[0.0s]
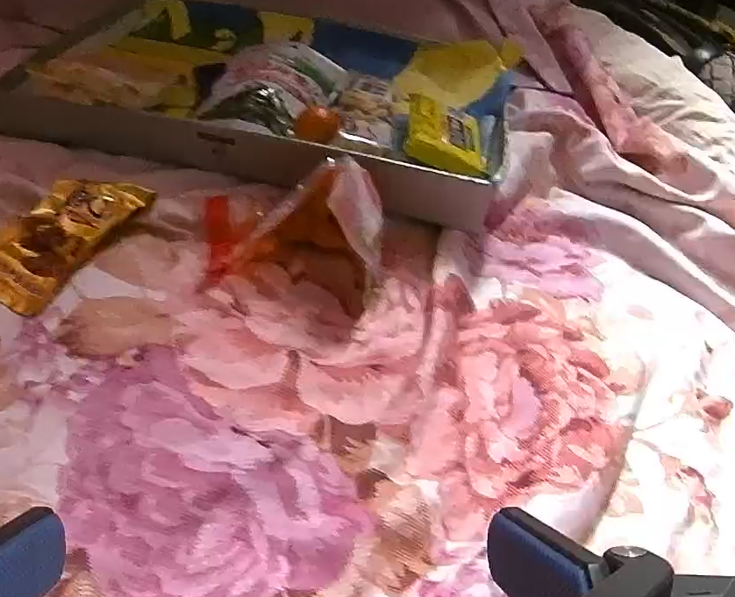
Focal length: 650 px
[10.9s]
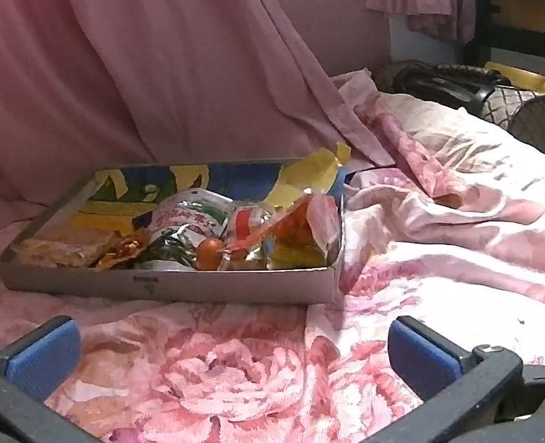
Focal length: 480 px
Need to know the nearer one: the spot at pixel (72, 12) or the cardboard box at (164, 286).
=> the cardboard box at (164, 286)
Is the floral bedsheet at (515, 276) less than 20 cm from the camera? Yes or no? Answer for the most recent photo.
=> no
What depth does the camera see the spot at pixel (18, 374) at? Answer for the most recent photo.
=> 9.2 cm
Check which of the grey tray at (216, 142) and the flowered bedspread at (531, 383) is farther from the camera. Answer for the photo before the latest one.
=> the grey tray
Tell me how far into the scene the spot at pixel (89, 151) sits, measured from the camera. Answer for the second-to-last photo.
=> 40.7 cm
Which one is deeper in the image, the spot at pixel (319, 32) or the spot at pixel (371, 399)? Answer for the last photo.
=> the spot at pixel (319, 32)
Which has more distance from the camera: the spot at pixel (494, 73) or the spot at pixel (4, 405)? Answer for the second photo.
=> the spot at pixel (494, 73)
